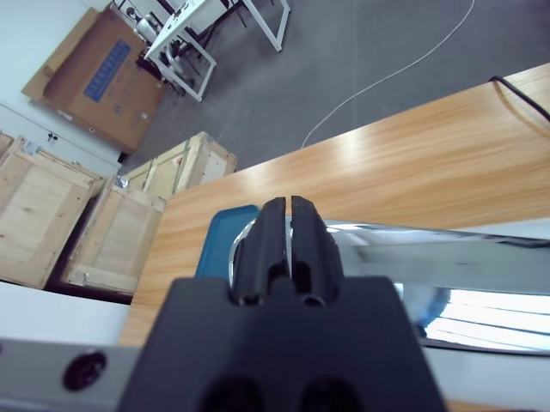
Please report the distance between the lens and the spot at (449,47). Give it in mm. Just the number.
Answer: 1369
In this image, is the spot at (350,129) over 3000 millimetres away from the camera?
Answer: no
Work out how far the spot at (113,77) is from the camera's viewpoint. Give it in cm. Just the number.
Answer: 385.8
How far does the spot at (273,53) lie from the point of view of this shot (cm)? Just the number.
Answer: 257.0
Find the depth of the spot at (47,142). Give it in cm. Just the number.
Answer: 345.3
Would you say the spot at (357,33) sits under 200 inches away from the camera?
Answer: yes
